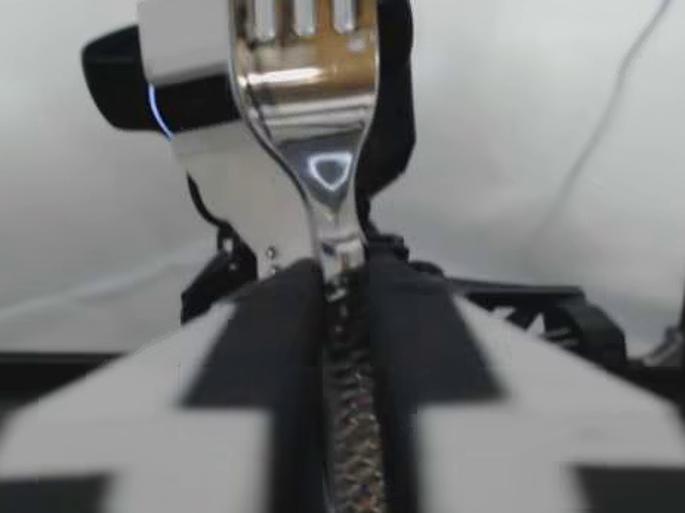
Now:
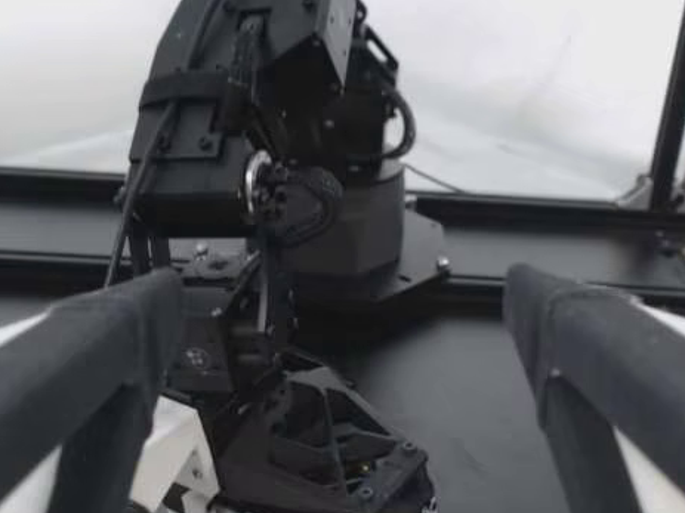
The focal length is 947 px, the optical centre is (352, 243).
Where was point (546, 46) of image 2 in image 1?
[555, 175]
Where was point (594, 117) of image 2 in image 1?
[612, 255]
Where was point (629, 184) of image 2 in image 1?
[657, 339]
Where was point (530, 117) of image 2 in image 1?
[537, 255]
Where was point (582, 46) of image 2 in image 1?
[596, 175]
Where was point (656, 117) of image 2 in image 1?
out of view
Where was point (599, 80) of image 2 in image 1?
[618, 213]
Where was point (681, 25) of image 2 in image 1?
out of view
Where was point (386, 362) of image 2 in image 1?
out of view
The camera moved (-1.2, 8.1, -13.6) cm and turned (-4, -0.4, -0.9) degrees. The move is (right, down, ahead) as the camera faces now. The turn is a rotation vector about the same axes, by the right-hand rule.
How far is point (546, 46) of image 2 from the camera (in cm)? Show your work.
In image 1: (555, 175)
Lens distortion: small
With the camera's turn undone = (555, 175) rotated by (4, 0.4, 0.9) degrees = (565, 111)
Shift in y = 111 − 46 = 65 px
Pixels from centre = 111 − 243 = -132 px
Depth = (focal length × move down − pixels from centre × move ahead) ÷ shift = (947 × 8.1 − (-132) × (-13.6)) ÷ 65 = (7670.7 − 1795.2) ÷ 65 = 5875.5 ÷ 65 = 90.4 cm
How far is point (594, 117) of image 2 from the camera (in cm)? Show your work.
In image 1: (612, 255)
Lens distortion: small
With the camera's turn undone = (612, 255) rotated by (4, 0.4, 0.9) degrees = (620, 193)
Shift in y = 193 − 117 = 76 px
Pixels from centre = 193 − 243 = -50 px
Depth = (focal length × move down − pixels from centre × move ahead) ÷ shift = (947 × 8.1 − (-50) × (-13.6)) ÷ 76 = (7670.7 − 680) ÷ 76 = 6990.7 ÷ 76 = 92.0 cm
